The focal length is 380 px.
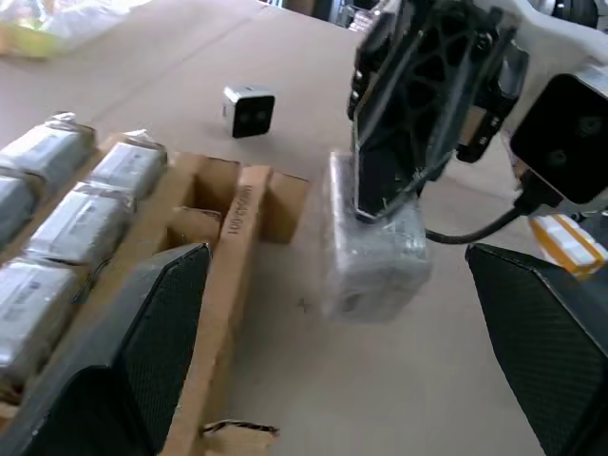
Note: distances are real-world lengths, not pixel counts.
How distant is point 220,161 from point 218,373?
0.406 feet

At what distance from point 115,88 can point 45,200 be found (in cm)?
19.9

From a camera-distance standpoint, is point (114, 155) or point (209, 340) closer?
point (209, 340)

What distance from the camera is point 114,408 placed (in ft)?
0.19

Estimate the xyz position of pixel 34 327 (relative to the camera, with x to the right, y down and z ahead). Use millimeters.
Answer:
(-94, 34, 129)

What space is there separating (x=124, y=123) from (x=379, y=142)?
26.5 centimetres

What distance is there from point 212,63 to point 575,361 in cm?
44.4

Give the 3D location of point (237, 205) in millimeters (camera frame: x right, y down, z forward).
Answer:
(-38, -14, 215)

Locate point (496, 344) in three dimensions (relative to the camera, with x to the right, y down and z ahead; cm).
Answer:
(4.5, 2.7, 8.7)

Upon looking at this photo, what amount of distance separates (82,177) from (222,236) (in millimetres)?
86

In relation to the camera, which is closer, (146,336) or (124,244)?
(146,336)

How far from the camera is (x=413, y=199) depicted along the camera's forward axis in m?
0.12

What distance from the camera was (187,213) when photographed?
19.1 centimetres

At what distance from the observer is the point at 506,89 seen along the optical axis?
0.434 ft

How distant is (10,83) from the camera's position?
311 millimetres

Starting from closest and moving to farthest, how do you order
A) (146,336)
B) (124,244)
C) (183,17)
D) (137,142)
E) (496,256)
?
(146,336), (496,256), (124,244), (137,142), (183,17)

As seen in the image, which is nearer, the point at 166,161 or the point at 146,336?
the point at 146,336

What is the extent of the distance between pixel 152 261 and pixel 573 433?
0.277 feet

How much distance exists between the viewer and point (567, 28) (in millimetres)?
129

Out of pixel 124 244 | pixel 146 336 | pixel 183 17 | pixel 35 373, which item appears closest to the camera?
pixel 146 336

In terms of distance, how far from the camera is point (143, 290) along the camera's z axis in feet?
0.23

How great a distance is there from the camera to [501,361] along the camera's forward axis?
0.281ft

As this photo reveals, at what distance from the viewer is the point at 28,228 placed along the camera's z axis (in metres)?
0.17
